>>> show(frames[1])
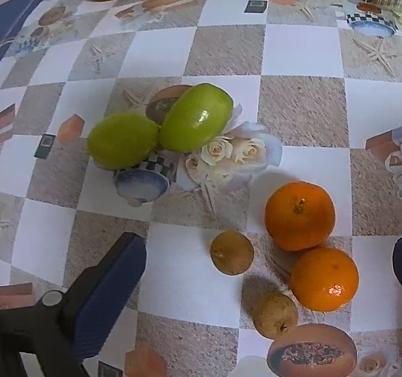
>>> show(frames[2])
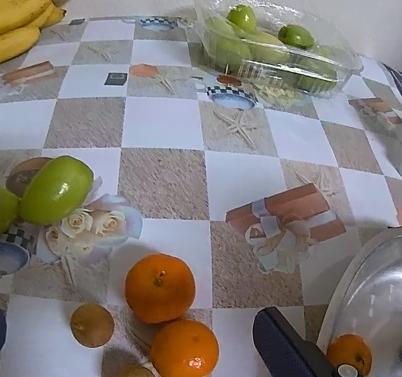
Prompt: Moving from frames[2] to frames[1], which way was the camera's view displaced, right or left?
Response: Left

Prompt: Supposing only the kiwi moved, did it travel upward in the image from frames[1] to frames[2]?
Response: No

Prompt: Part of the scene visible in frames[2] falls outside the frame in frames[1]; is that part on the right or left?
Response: Right

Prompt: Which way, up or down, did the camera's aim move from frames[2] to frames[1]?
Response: Down

